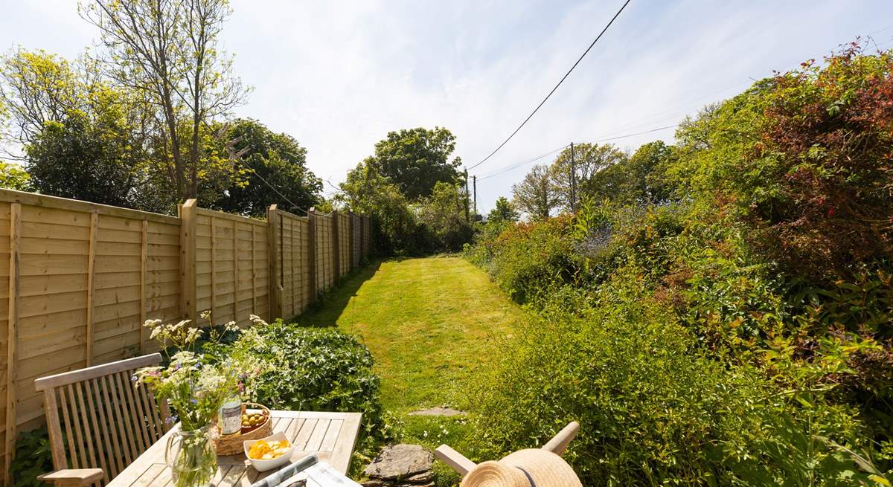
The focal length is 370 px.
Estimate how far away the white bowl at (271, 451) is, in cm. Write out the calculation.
Opposite edges: (246, 458), (293, 446)
True size ≈ 20.0 cm
Size in the image = √((293 - 246)² + (458 - 446)²) = 49 px
Depth = focal length × true size / size in the image = 370 × 20.0 / 49 = 151.0 cm
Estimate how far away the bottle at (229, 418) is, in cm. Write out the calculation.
Opposite edges: (230, 398), (229, 435)
True size ≈ 16.3 cm
Size in the image = √((230 - 229)² + (435 - 398)²) = 37 px
Depth = focal length × true size / size in the image = 370 × 16.3 / 37 = 163.0 cm
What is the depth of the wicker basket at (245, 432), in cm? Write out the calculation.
Opposite edges: (213, 446), (270, 410)
True size ≈ 30.0 cm
Size in the image = √((270 - 213)² + (446 - 410)²) = 67 px
Depth = focal length × true size / size in the image = 370 × 30.0 / 67 = 165.7 cm
